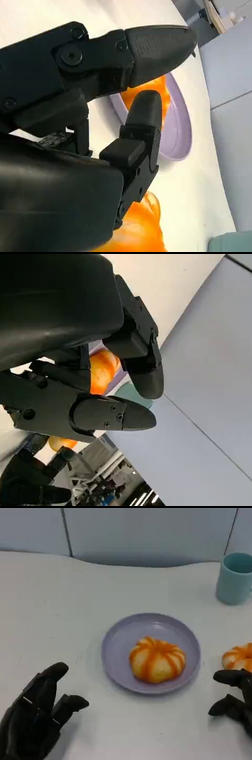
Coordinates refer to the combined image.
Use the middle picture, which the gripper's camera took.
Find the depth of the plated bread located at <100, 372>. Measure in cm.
32.7 centimetres
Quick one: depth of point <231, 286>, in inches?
18.1 inches
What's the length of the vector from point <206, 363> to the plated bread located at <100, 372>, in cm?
33.9 centimetres
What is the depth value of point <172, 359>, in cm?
60.4 centimetres
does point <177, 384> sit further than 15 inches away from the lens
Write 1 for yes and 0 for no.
1
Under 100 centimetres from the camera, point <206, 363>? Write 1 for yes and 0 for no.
1
